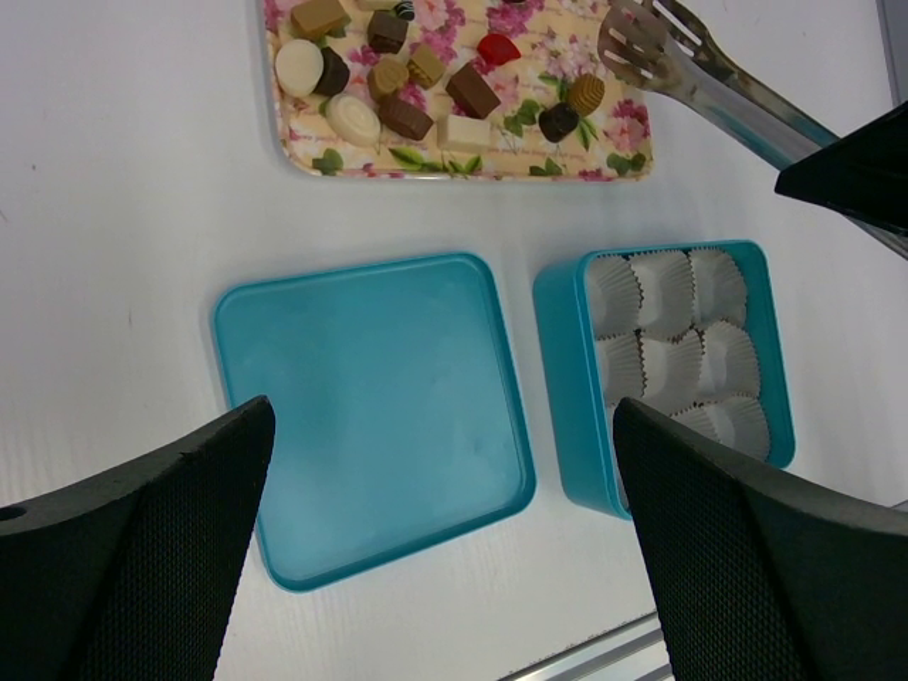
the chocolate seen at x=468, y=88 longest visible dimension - 0.03 m.
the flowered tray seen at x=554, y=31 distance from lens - 0.44 m.
